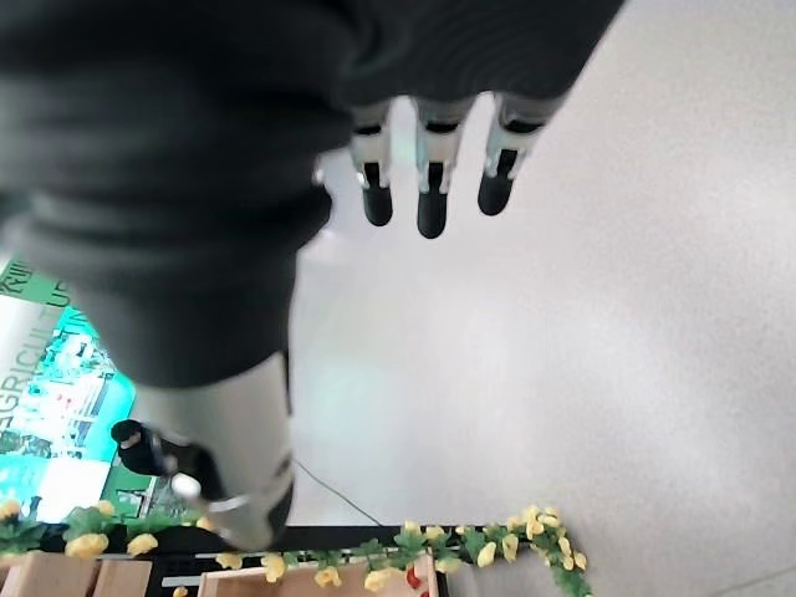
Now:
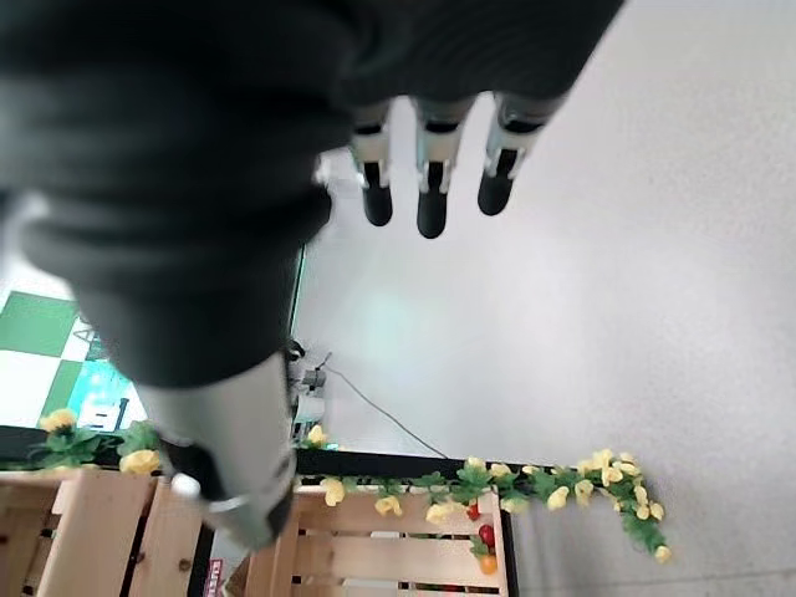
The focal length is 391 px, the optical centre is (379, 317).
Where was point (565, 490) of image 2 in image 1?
[492, 546]
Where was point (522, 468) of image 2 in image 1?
[455, 528]
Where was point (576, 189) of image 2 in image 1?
[491, 271]
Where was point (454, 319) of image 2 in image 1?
[397, 387]
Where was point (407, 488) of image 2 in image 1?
[346, 558]
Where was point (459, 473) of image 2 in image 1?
[396, 538]
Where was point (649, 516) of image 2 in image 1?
[574, 566]
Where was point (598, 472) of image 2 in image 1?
[524, 526]
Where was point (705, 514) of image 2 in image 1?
[619, 558]
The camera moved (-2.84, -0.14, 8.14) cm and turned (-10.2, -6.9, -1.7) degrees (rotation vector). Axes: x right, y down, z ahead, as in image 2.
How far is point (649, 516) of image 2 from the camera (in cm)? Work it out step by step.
In image 1: (574, 566)
Lens distortion: small
Corrected for the turn = (574, 566) rotated by (10.2, 6.9, 1.7) degrees = (608, 496)
Shift in x = 608 - 649 = -41 px
Pixels from centre = 608 - 379 = 229 px
Depth = (focal length · move right - pixels from centre · move ahead) / shift = (391 · (-2.84) - 229 · 8.14) / (-41) = (-1110.44 - 1864.06) / (-41) = -2974.5 / (-41) = 72.5 cm
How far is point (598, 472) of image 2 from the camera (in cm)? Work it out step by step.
In image 1: (524, 526)
Lens distortion: small
Corrected for the turn = (524, 526) rotated by (10.2, 6.9, 1.7) degrees = (561, 456)
Shift in x = 561 - 598 = -37 px
Pixels from centre = 561 - 379 = 182 px
Depth = (focal length · move right - pixels from centre · move ahead) / shift = (391 · (-2.84) - 182 · 8.14) / (-37) = (-1110.44 - 1481.48) / (-37) = -2591.92 / (-37) = 70.1 cm
